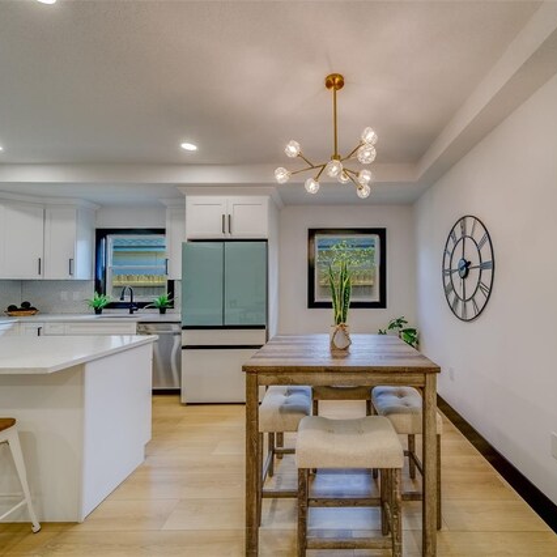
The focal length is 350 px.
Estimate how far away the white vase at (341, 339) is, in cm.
195.5
